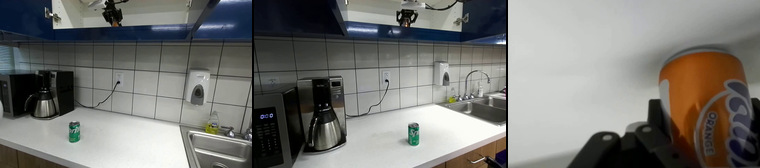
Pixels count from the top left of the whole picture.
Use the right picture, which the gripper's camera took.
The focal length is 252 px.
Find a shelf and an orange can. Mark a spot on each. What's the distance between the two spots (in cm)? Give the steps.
Shelf: at (538, 60), depth ≈ 14.5 cm
Orange can: at (707, 105), depth ≈ 13.3 cm
Offset across the image ≈ 9.8 cm
Depth offset = 14.5 - 13.3 = 1.2 cm
Distance = √(offset across the image² + depth offset²) = √(9.8² + 1.2²) = 9.9 cm
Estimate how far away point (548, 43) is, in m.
0.13
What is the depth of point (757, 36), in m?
0.15
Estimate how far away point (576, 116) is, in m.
0.22
